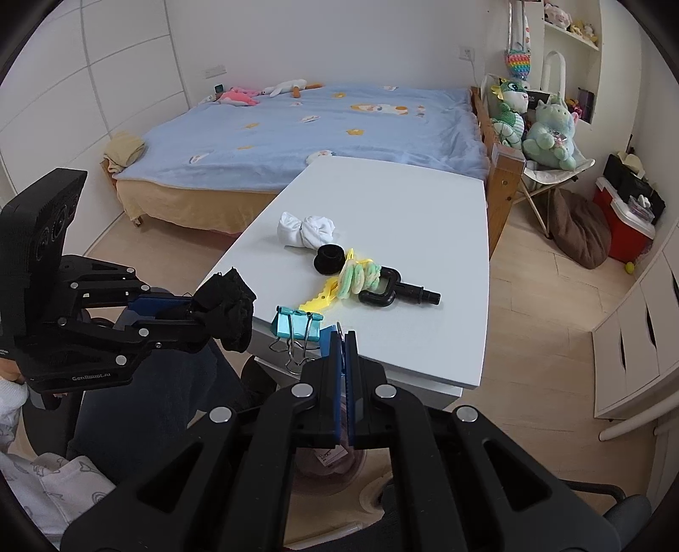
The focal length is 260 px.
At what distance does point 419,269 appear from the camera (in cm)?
29.8

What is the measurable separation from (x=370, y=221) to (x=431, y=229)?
0.287 ft

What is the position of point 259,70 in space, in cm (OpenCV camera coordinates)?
(-58.8, -149.7, 140.6)

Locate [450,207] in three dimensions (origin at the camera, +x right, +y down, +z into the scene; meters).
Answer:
(0.173, -0.105, 0.371)

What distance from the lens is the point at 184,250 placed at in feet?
3.668

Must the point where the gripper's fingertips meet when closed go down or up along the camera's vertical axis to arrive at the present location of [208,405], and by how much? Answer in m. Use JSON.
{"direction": "down", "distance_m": 0.178}

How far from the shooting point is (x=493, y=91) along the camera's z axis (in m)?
0.817

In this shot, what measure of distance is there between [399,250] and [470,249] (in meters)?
0.097

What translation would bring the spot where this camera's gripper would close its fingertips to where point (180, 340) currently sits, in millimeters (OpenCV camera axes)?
(-106, 6, 17)

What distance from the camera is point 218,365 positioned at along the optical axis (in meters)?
0.354

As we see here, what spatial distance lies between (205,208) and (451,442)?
1003 millimetres

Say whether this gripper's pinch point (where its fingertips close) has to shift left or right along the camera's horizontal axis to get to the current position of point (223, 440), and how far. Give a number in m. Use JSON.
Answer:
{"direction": "left", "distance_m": 0.033}

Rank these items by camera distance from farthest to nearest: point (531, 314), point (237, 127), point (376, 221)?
point (237, 127) > point (531, 314) > point (376, 221)

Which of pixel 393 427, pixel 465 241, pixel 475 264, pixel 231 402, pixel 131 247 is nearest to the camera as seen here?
pixel 393 427

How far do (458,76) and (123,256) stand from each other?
220.8 centimetres

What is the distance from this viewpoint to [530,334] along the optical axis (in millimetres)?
692

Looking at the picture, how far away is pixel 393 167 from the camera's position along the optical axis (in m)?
0.464

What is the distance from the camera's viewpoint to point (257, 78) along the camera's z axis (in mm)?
1464

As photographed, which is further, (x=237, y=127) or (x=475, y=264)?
(x=237, y=127)

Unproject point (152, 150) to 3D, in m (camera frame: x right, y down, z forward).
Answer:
(-1.025, -0.679, 1.034)

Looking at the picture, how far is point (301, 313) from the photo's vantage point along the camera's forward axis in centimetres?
13.2

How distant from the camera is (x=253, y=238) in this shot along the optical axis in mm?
363

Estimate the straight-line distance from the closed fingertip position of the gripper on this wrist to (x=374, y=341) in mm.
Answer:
124

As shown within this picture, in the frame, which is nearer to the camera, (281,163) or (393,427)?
(393,427)

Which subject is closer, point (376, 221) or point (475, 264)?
point (475, 264)

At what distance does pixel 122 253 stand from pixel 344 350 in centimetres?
173.6

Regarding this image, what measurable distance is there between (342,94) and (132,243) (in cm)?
156.0
